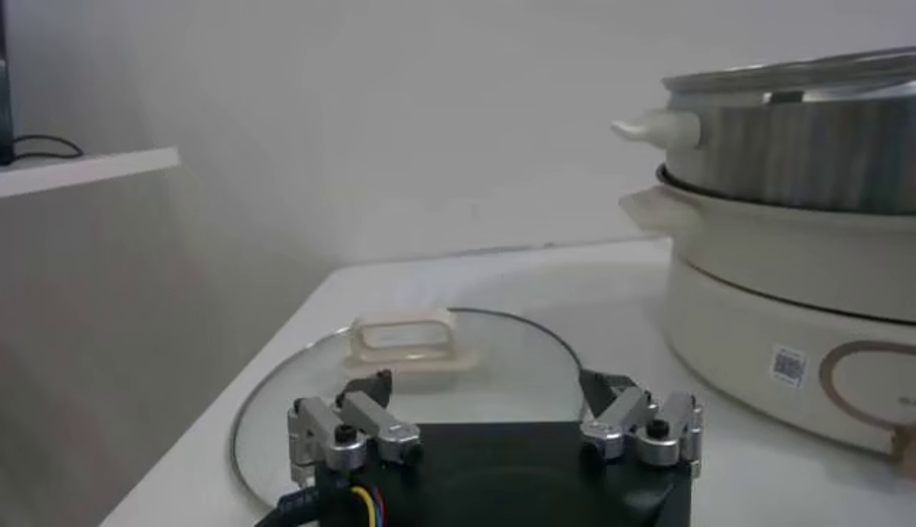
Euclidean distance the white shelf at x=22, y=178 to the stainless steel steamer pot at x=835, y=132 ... 52.1 centimetres.
